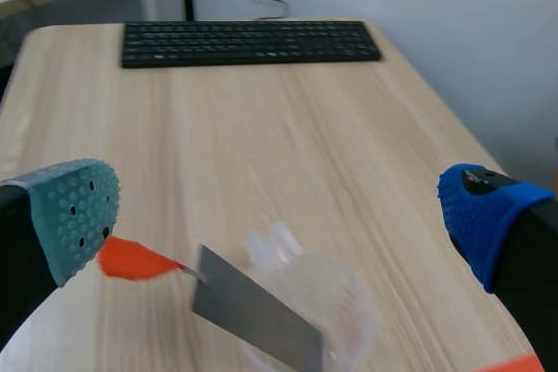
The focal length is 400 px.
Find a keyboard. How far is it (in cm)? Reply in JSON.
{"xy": [250, 41], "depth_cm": 64.7}
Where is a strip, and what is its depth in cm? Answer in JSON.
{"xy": [254, 312], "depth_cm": 26.4}
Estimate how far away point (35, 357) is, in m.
0.294
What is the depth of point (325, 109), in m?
0.565
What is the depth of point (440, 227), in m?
0.437
